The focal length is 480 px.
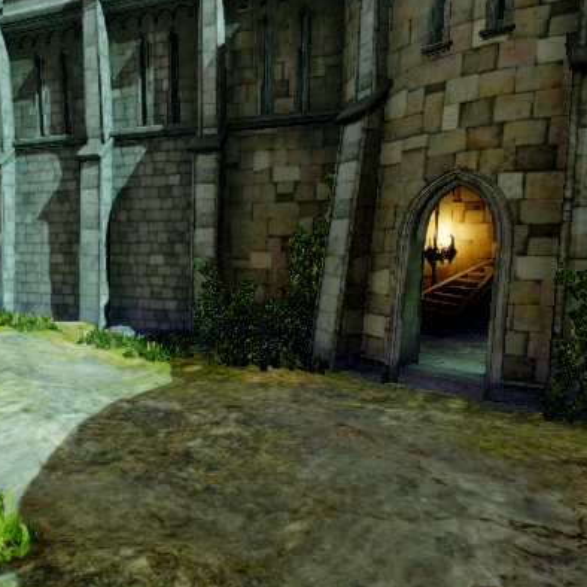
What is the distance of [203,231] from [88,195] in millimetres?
3788

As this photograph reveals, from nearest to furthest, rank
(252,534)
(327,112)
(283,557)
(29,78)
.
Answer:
(283,557) → (252,534) → (327,112) → (29,78)

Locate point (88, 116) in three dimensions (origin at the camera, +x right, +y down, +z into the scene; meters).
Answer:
(-5.92, -5.06, 13.40)

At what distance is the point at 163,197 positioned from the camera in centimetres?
1328

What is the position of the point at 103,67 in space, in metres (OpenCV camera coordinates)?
(-5.41, -6.36, 13.30)

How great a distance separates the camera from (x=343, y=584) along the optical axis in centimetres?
352

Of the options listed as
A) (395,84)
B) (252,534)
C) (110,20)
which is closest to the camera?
(252,534)

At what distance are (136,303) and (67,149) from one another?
17.2 ft

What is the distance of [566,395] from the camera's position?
757cm

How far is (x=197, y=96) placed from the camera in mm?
12989

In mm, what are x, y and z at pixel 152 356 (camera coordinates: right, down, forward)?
(-3140, 1412, 10223)

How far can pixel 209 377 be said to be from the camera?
914cm

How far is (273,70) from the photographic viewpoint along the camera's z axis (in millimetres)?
12462

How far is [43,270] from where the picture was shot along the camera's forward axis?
1429 centimetres

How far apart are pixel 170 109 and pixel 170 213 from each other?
287 centimetres

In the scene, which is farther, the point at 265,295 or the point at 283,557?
the point at 265,295

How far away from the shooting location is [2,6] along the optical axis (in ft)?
46.2

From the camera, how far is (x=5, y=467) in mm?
4789

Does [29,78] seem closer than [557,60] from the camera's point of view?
No

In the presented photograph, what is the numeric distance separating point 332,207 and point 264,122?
351cm

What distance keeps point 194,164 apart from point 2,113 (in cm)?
700

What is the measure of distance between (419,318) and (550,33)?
522 centimetres

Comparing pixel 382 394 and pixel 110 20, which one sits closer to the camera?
pixel 382 394
